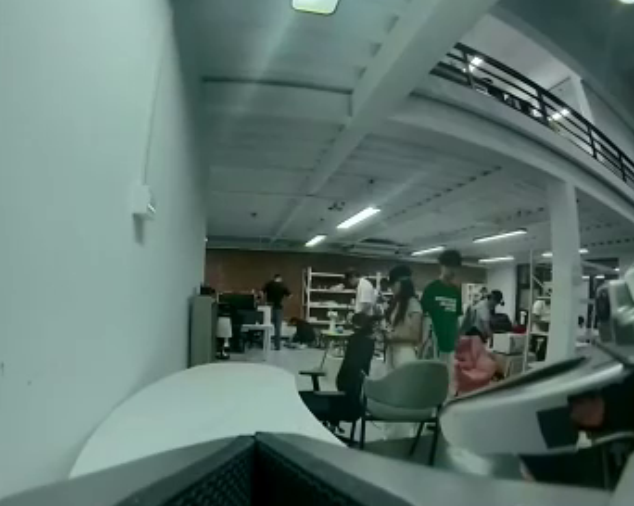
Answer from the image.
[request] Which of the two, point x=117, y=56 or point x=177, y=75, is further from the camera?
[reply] Point x=177, y=75
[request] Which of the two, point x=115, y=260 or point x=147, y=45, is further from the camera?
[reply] Point x=147, y=45
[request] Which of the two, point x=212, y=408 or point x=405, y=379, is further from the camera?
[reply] Point x=405, y=379
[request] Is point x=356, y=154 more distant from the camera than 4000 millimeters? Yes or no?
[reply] No
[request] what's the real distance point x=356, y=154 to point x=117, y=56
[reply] 2742 millimeters
